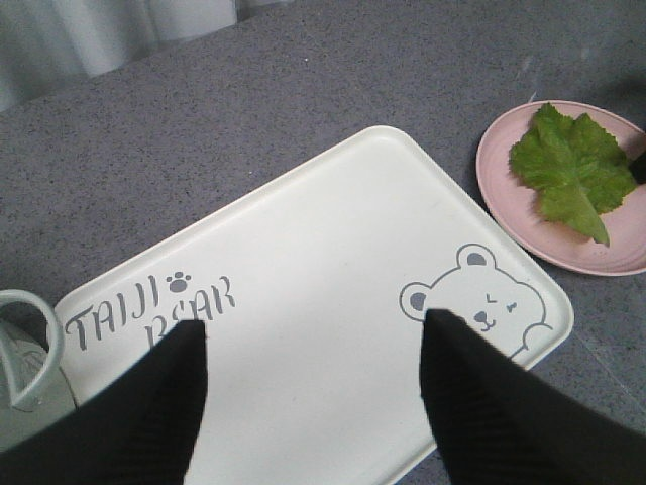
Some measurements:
Q1. Is the tray at (310,278) inside 14 centimeters of the manipulator's finger tips? True or false?
A1. False

Q2. Q: lateral offset of the lettuce leaf from the end effector's fingertips. A rough figure will do.
A2. 25 centimeters to the right

Q3. Please estimate how far the lettuce leaf lies ahead of the gripper tips along its pointing axis. A rough figure will do.
A3. Roughly 36 centimeters

